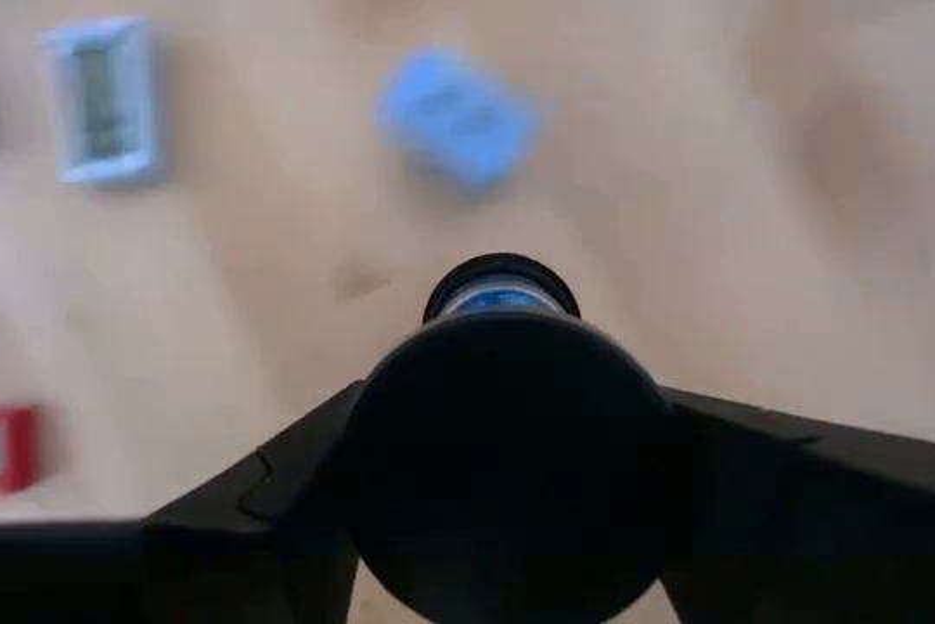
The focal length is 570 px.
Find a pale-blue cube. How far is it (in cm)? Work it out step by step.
Location: (461, 113)
Edges: (393, 76), (520, 161)
Span in pixels = √((520 - 393)² + (161 - 76)²) = 153 px
Physical span ≈ 6.4 cm
Depth = focal length × physical span / span in pixels = 570 × 6.4 / 153 = 23.8 cm
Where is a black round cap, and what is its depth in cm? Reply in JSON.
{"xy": [499, 432], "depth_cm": 7.5}
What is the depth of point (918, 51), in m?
0.24
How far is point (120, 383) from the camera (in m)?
0.24
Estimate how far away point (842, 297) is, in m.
0.24
